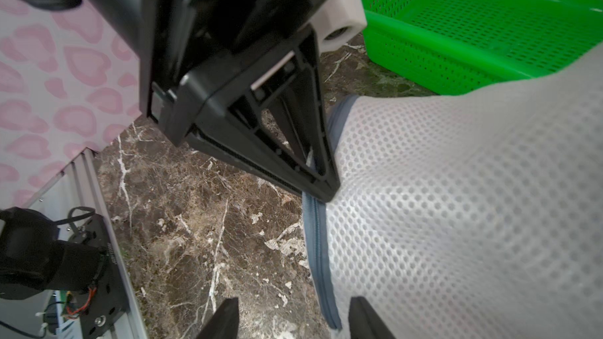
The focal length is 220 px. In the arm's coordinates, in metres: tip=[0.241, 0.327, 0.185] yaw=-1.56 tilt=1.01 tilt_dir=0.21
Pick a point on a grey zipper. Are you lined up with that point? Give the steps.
Grey zipper: at (318, 261)
Going straight down, the gripper lands at: (339, 317)
Offset right in the picture ≈ 0.008 m (measured parallel to the ground, though from here the point appears left of the landing spot)
Offset up in the picture ≈ 0.025 m
Picture right, in the arm's axes = (cos(yaw), sin(yaw)) = (cos(-1.56), sin(-1.56)) = (0.011, -1.000)
Picture up, in the arm's axes = (-sin(yaw), cos(yaw)) = (1.000, 0.011)
Move = offset right * picture right + offset up * picture up = 0.008 * (0.011, -1.000) + 0.025 * (1.000, 0.011) = (0.025, -0.008) m
Target = tip + move = (0.241, 0.327) + (0.025, -0.008) = (0.266, 0.319) m
Distance to move = sqrt(0.025^2 + (-0.008)^2) = 0.026 m
Lined up (within 0.02 m)? 0.026 >= 0.02, so no
